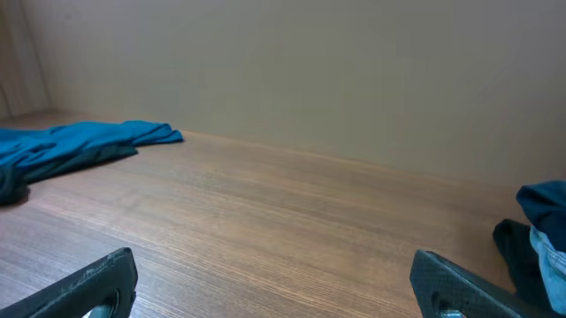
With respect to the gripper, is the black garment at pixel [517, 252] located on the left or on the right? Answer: right
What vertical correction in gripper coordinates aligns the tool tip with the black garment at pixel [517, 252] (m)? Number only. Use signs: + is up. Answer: -0.180
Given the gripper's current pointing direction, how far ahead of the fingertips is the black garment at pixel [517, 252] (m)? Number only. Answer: 0.201
